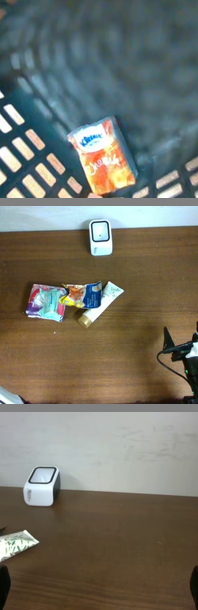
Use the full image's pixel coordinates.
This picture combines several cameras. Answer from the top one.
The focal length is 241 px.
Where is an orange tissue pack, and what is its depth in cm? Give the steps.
Position in the image: (101, 154)
Edge pixels: (89, 124), (118, 189)
Span in pixels = √((118 − 89)² + (189 − 124)²) = 71 px
Real span ≈ 7.6 cm
Depth = focal length × real span / span in pixels = 241 × 7.6 / 71 = 25.8 cm
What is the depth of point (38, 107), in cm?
27.6
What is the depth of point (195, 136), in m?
0.252
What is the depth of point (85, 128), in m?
0.252
